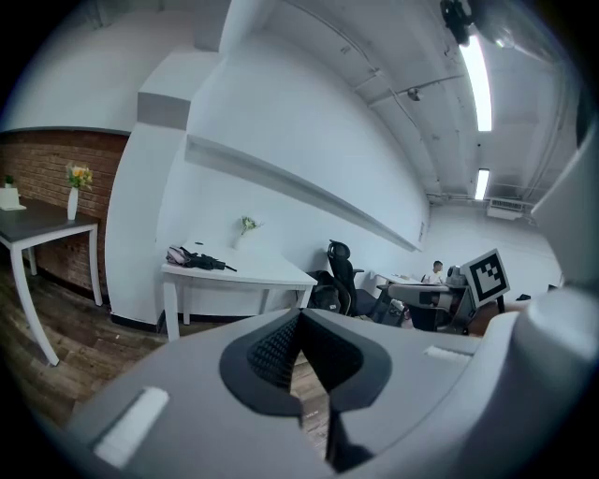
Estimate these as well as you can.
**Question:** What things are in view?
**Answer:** Tables, vases with flowers, office chairs, a person, ceiling lights, a gripper

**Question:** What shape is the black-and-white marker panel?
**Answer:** It is square.

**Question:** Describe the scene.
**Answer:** This is a fisheye view of an office with white walls, a section of brick and a wood-look floor. A dark gripper is in the foreground, with a white table holding a dark bundle and a vase behind it. Farther back are office chairs, desks and a person.

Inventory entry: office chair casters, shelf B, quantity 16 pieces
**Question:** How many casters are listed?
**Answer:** The entry lists 16 pieces.

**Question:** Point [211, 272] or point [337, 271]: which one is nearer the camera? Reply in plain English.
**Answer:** Point [211, 272], it seems.

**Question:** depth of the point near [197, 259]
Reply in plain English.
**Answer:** The point near [197, 259] sits about 0.529 m away.

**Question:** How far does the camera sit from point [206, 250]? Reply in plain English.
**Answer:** The depth is 0.822 m.

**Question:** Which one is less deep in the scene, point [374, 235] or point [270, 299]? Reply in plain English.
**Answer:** Point [270, 299] is closer to the camera.

